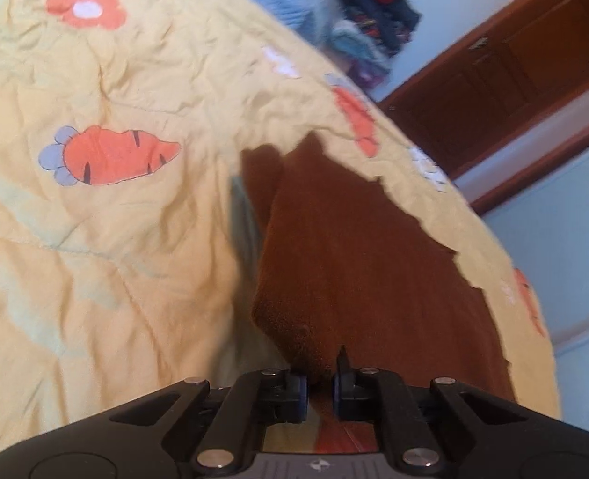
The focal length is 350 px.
estimated depth of point (225,117) - 28 cm
yellow bedspread position in the image - (91,240)
true distance point (276,14) to point (157,343) - 72 cm
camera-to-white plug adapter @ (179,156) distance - not in view
